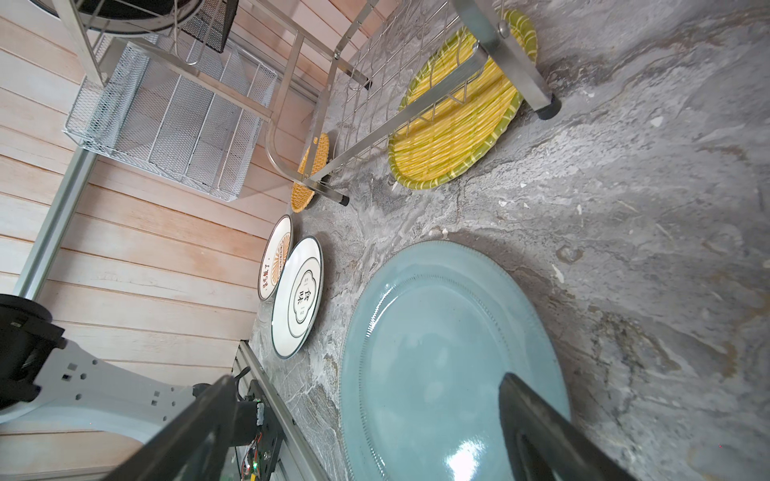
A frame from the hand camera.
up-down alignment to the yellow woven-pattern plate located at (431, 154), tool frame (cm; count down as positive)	-2.9
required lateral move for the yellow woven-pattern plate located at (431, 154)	right
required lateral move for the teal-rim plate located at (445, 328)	right
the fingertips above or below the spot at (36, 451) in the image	above
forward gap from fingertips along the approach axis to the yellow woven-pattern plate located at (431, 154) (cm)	23.9
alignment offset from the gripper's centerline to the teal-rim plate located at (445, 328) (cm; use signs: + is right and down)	6.9, 7.9
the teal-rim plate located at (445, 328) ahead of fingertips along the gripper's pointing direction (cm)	10.7
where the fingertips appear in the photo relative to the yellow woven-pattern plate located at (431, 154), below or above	below
